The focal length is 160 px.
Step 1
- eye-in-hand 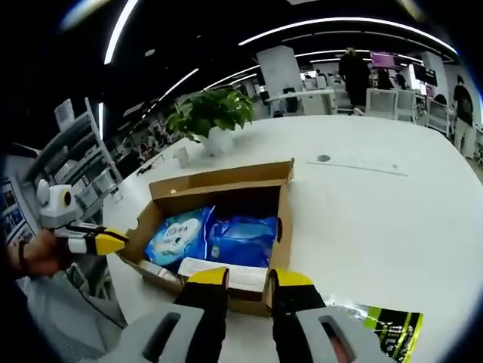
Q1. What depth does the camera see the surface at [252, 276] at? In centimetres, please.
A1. around 14.7 cm

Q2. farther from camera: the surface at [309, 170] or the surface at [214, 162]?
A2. the surface at [214, 162]

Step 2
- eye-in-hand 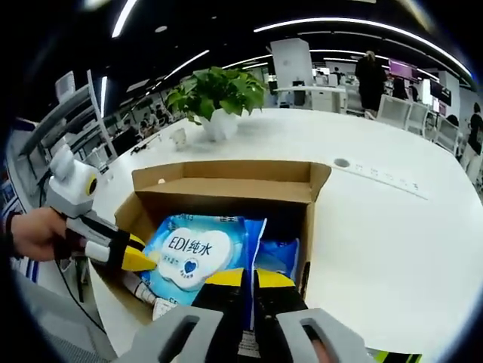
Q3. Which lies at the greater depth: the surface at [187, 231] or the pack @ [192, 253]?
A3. the surface at [187, 231]

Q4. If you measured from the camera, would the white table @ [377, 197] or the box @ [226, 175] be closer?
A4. the white table

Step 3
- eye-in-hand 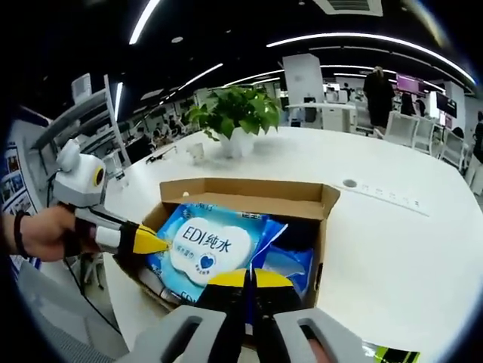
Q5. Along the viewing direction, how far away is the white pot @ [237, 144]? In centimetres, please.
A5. around 61.6 cm

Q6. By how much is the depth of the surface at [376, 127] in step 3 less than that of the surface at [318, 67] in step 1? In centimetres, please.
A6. 244.7 cm

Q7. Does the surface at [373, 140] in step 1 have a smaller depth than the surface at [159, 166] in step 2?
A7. no

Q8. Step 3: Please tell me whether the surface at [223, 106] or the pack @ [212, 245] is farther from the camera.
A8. the surface at [223, 106]

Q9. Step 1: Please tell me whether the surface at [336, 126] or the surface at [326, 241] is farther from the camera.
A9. the surface at [336, 126]

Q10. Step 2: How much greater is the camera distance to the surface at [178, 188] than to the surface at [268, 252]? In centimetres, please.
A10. around 9.2 cm

